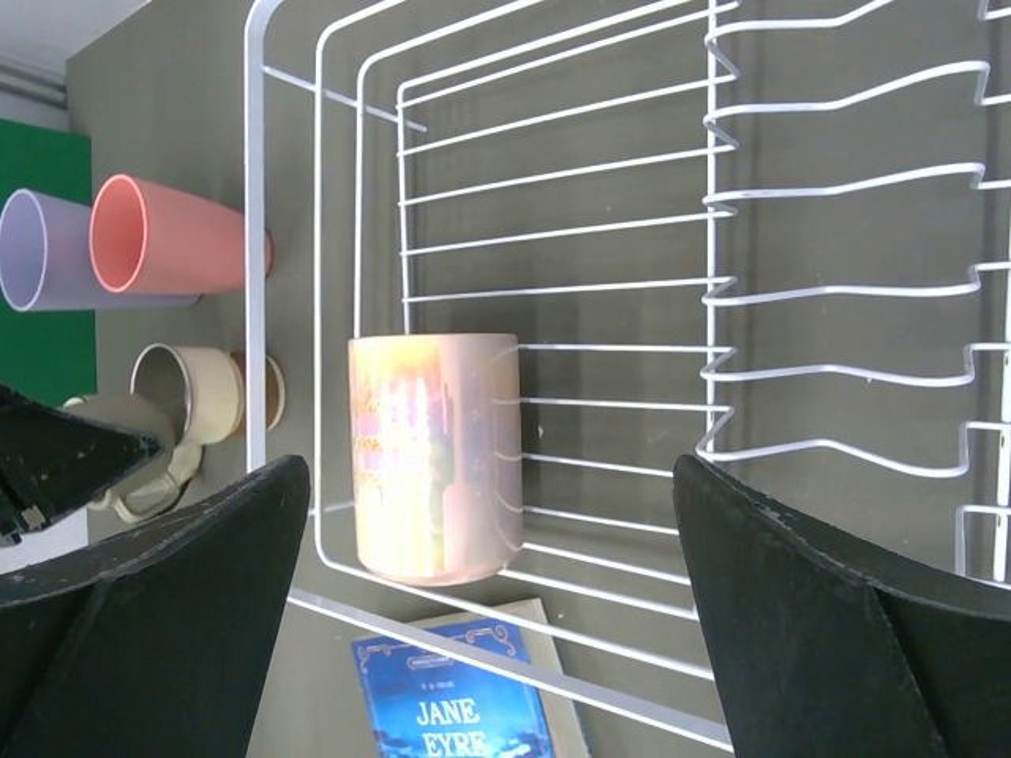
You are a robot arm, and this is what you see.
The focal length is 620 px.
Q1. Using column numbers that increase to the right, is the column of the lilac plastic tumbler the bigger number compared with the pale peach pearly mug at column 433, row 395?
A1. No

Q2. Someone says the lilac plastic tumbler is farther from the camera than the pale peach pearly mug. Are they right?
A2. Yes

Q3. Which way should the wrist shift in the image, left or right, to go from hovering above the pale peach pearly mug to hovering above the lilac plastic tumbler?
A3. Left

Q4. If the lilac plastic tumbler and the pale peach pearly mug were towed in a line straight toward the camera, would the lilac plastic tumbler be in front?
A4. No

